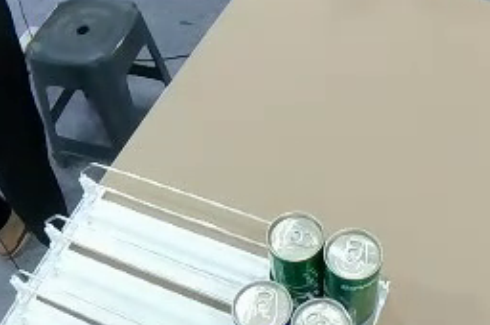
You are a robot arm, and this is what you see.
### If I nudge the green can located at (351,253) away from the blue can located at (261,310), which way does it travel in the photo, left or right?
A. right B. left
A

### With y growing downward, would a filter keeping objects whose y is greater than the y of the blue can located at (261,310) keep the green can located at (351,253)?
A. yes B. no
B

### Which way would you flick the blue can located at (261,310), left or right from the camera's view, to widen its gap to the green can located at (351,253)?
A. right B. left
B

